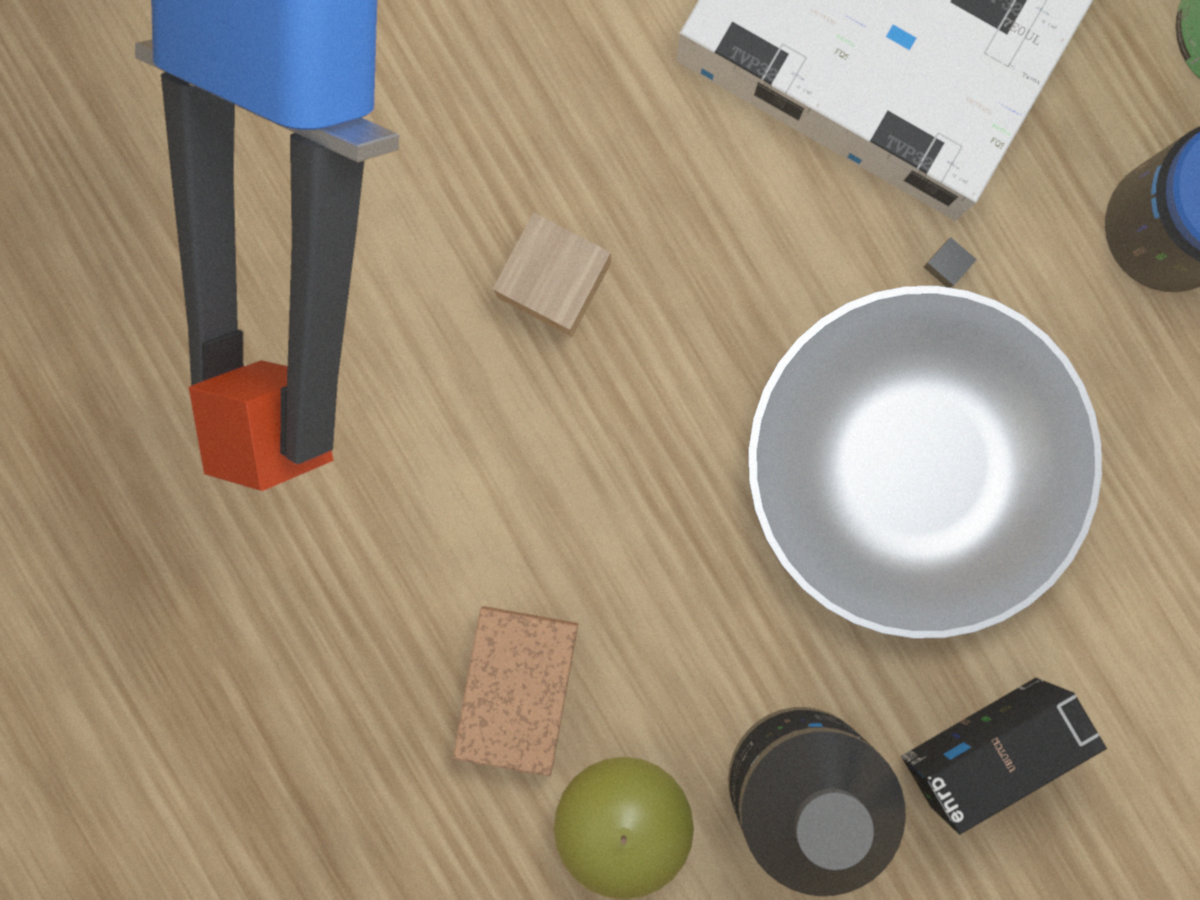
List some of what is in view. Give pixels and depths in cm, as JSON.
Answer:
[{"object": "bowl", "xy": [925, 462], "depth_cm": 94.8}, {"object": "bottle", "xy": [815, 802], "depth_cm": 79.5}]

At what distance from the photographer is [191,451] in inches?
37.66

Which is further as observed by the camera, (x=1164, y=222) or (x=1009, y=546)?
(x=1009, y=546)

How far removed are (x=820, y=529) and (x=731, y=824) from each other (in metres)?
0.144

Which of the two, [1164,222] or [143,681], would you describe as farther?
[143,681]

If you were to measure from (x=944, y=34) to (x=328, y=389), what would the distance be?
350 millimetres

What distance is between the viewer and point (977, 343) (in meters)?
0.938

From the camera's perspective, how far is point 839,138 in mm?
925

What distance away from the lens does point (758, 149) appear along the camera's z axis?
3.143ft

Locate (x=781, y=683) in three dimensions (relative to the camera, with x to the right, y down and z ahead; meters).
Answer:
(0.085, 0.109, 0.950)

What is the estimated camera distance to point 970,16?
90.0 cm

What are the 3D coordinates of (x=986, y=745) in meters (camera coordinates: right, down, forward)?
(0.165, 0.126, 0.865)

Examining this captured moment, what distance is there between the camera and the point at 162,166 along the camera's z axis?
3.153ft

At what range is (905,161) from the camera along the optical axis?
0.899 m

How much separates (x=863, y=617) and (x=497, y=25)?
1.073 feet

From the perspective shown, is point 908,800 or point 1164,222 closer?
point 1164,222

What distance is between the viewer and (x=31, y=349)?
95.9cm

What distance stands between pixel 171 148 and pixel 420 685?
333 millimetres
